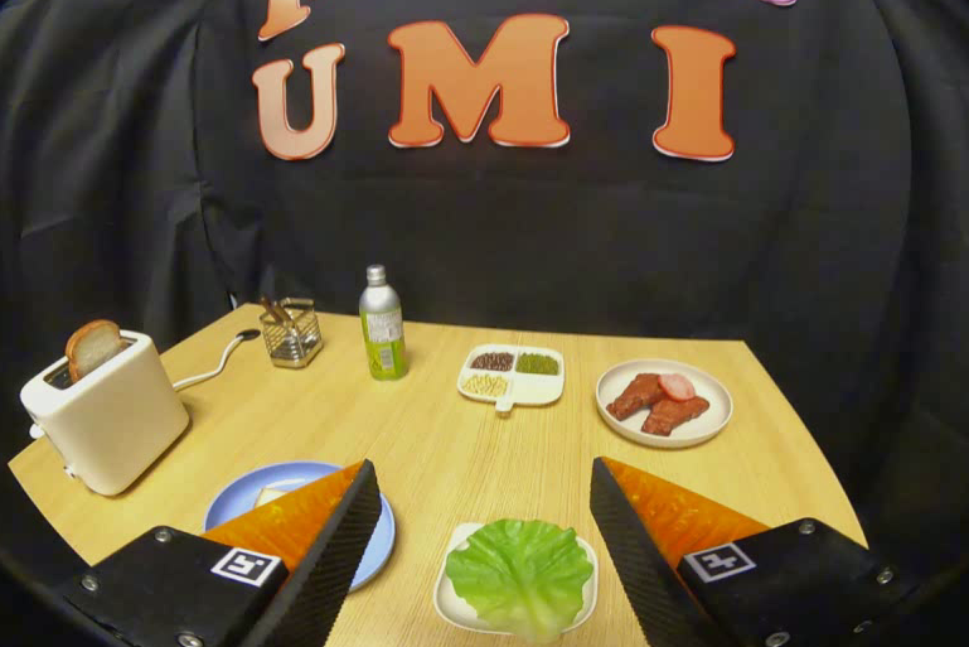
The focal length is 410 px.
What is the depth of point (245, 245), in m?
1.063
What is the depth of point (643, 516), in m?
0.095
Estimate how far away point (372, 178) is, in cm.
86.5
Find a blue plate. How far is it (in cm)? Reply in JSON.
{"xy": [262, 489], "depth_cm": 36.1}
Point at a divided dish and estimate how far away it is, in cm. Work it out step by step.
Location: (512, 376)
Opposite edges: (458, 378), (565, 378)
Span in pixels = 565 - 458 = 107 px
True span ≈ 16.6 cm
Distance = focal length × true span / span in pixels = 410 × 16.6 / 107 = 63.6 cm
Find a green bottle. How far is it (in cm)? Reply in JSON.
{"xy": [382, 326], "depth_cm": 60.2}
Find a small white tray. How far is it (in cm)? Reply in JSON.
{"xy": [454, 603], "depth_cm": 26.0}
